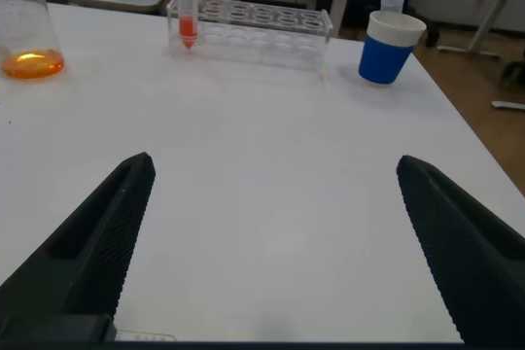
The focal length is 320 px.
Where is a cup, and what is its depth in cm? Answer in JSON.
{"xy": [396, 29], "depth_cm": 42.0}
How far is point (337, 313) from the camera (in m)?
0.230
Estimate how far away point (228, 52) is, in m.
0.514
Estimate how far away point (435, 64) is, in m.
2.460
